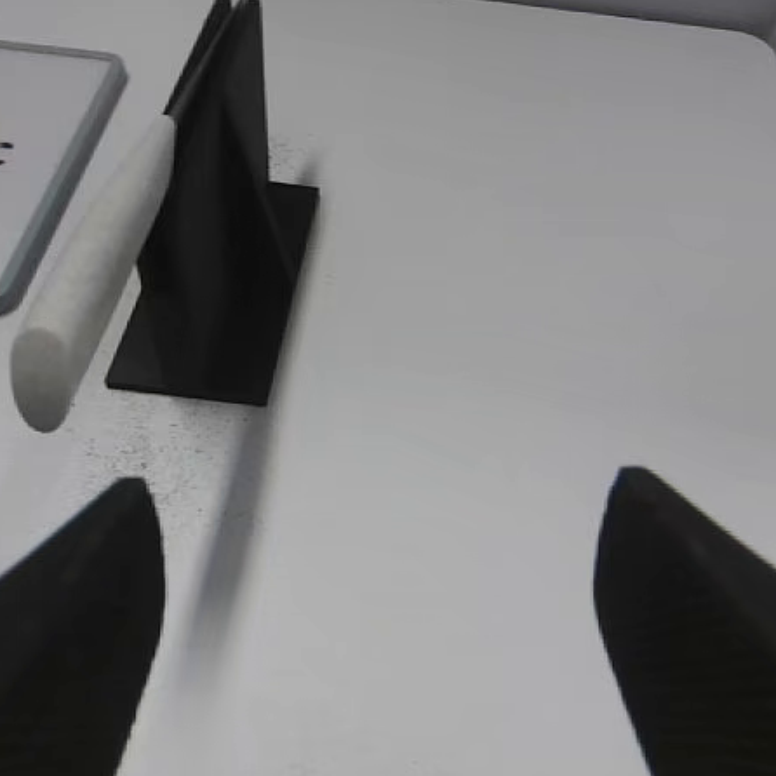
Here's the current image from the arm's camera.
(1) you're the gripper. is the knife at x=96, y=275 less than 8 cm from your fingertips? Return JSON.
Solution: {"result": false}
